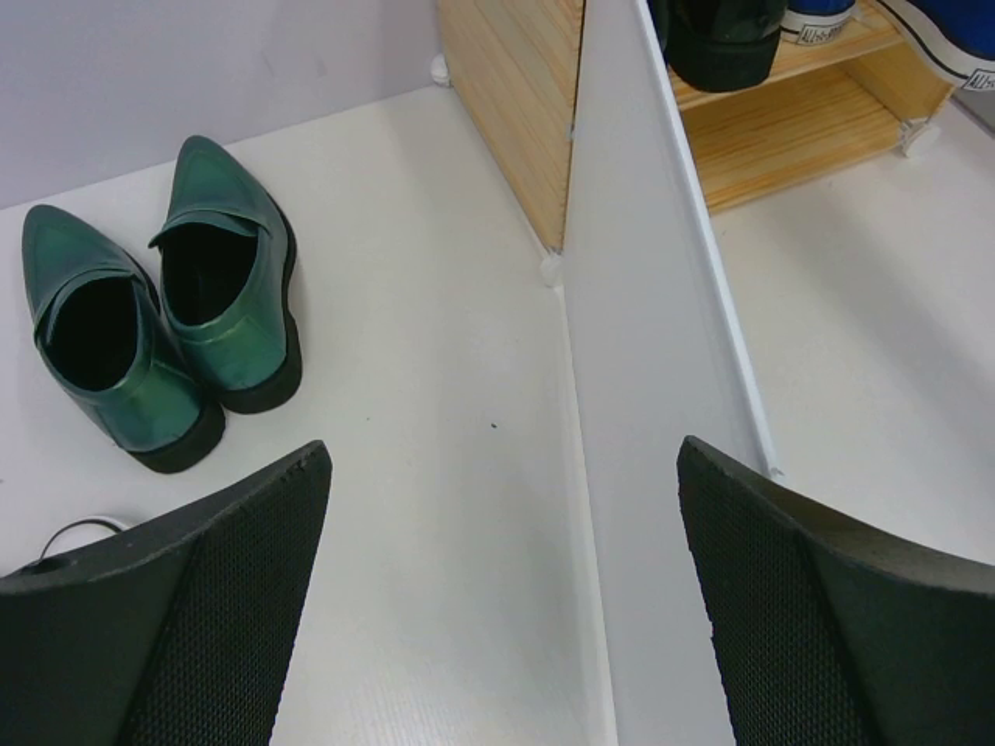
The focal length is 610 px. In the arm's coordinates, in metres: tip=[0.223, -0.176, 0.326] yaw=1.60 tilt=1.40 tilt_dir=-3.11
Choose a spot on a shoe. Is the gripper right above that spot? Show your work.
Shoe: pixel (101, 341)
Going straight down, the gripper lands at: (510, 629)
Gap right in the image ≈ -0.316 m
Gap up in the image ≈ 0.200 m
Image right, in the arm's axes = (cos(yaw), sin(yaw)) = (cos(1.60), sin(1.60)) = (-0.029, 1.000)
Image up, in the arm's axes = (-sin(yaw), cos(yaw)) = (-1.000, -0.029)
Move = gap right * image right + gap up * image up = -0.316 * (-0.029, 1.000) + 0.200 * (-1.000, -0.029) = (-0.191, -0.322) m
Goal = tip + move = (0.223, -0.176) + (-0.191, -0.322) = (0.032, -0.498) m
Distance to move = sqrt((-0.191)^2 + (-0.322)^2) = 0.374 m
Lined up (within 0.02 m)? 0.374 >= 0.02, so no
